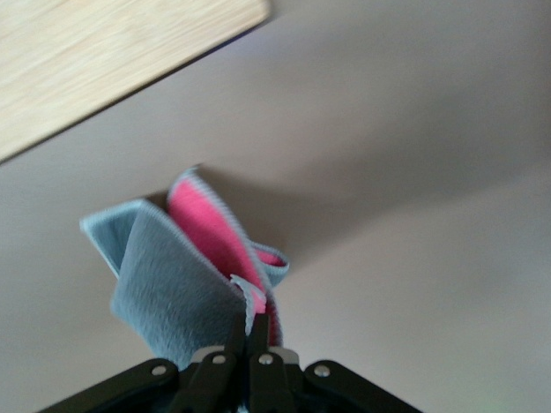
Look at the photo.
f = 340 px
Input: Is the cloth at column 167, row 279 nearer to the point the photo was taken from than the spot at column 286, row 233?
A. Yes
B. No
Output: A. Yes
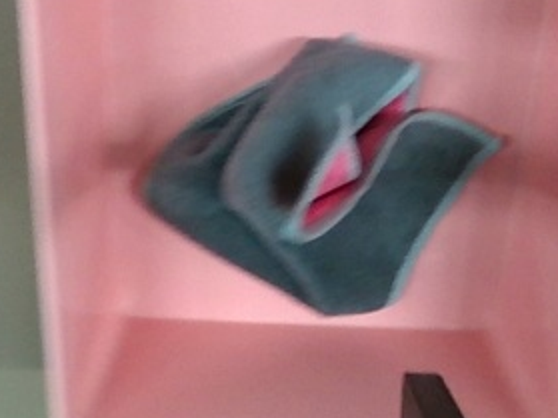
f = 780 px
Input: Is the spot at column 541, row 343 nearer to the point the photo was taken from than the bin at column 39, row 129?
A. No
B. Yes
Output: A. No
